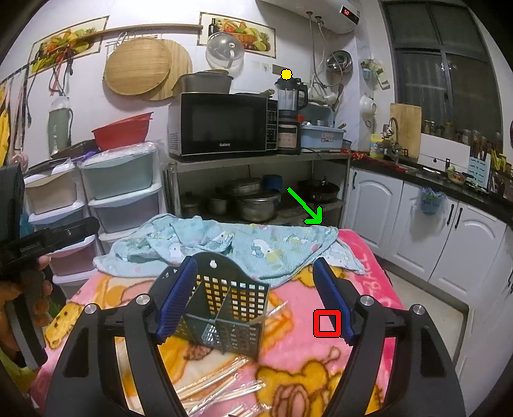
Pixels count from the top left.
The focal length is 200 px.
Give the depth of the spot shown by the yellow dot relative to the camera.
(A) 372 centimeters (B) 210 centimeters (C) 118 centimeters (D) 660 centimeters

C

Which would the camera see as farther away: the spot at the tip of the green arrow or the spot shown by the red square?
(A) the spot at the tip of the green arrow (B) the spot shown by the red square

A

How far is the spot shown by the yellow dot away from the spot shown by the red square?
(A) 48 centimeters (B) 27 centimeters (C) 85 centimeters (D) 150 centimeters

D

